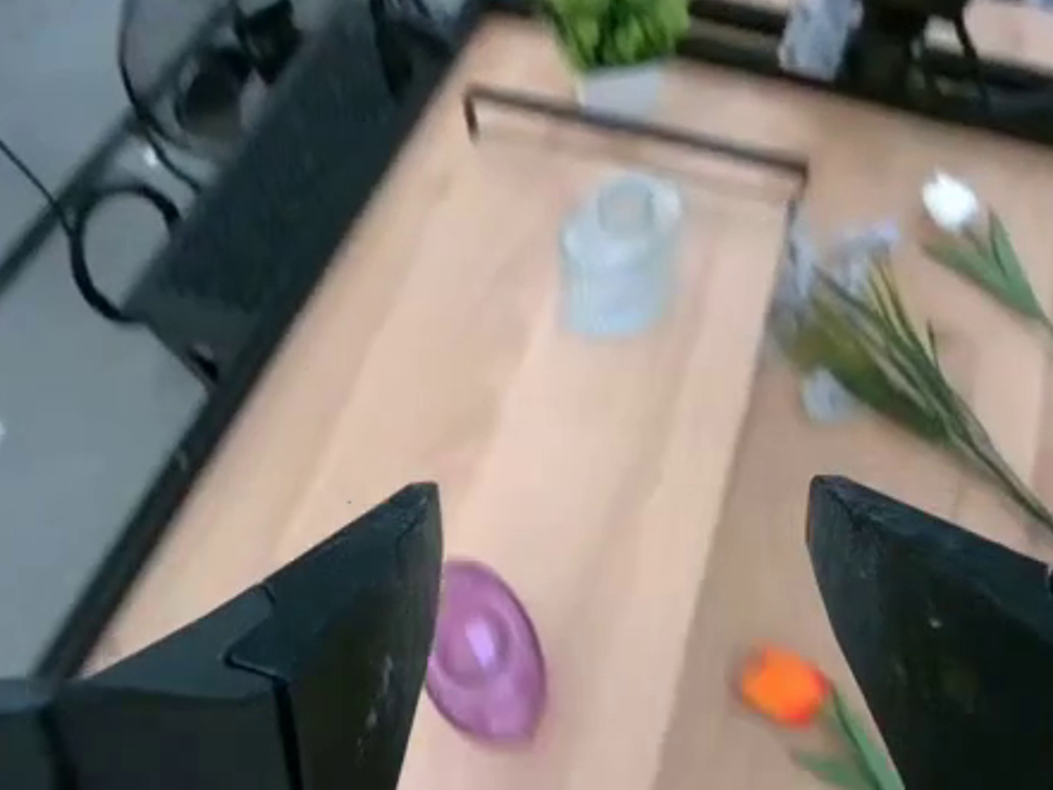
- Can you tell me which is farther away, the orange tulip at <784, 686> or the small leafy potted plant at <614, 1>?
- The small leafy potted plant
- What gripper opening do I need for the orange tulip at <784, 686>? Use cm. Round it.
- 5cm
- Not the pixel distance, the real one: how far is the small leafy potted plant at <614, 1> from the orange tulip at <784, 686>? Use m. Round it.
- 0.48m
